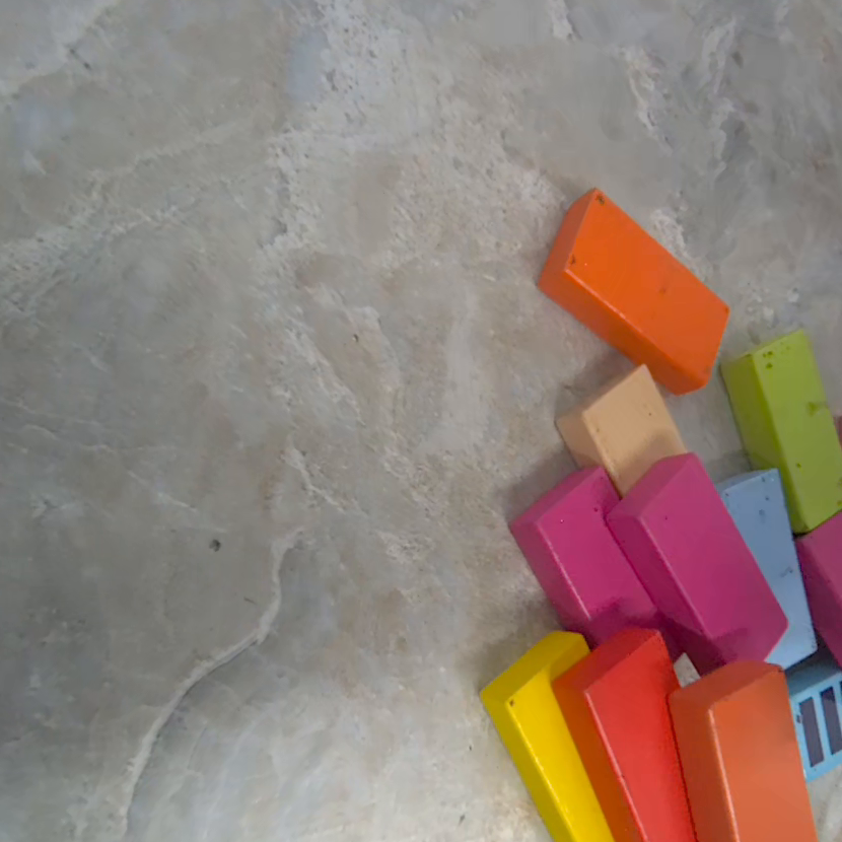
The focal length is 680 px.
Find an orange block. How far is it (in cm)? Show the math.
Pixel: (617, 280)
Opposite edges: (559, 232), (716, 357)
Apparent size = √((716 - 559)² + (357 - 232)²) = 201 px
Actual size ≈ 6.4 cm
Depth = focal length · actual size / apparent size = 680 · 6.4 / 201 = 21.7 cm
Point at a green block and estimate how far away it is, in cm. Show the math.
Pixel: (773, 381)
Opposite edges: (761, 346), (818, 524)
Apparent size = √((818 - 761)² + (524 - 346)²) = 187 px
Actual size ≈ 6.1 cm
Depth = focal length · actual size / apparent size = 680 · 6.1 / 187 = 22.2 cm
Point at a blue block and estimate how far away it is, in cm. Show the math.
Pixel: (753, 496)
Opposite edges: (747, 473), (795, 663)
Apparent size = √((795 - 747)² + (663 - 473)²) = 196 px
Actual size ≈ 6.2 cm
Depth = focal length · actual size / apparent size = 680 · 6.2 / 196 = 21.5 cm
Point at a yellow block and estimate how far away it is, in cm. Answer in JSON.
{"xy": [522, 707], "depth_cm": 18.0}
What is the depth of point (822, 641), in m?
0.24
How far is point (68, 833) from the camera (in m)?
0.15
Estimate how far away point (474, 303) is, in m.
0.20
